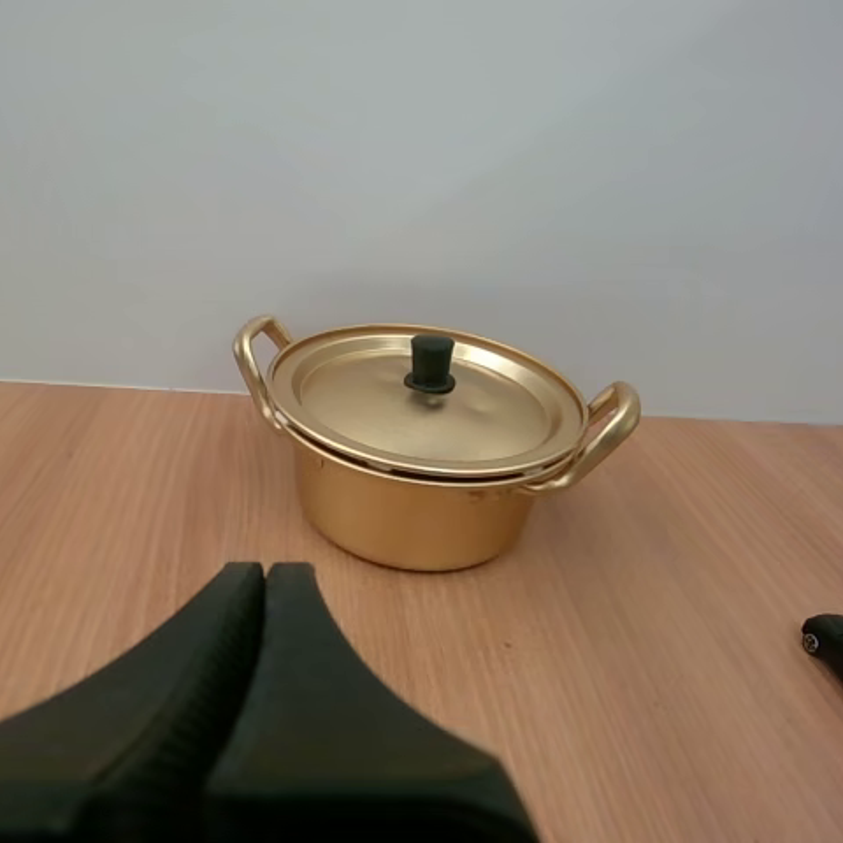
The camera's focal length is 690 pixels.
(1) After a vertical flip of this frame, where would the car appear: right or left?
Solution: Right.
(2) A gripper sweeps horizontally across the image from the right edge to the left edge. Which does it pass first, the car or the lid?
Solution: The car.
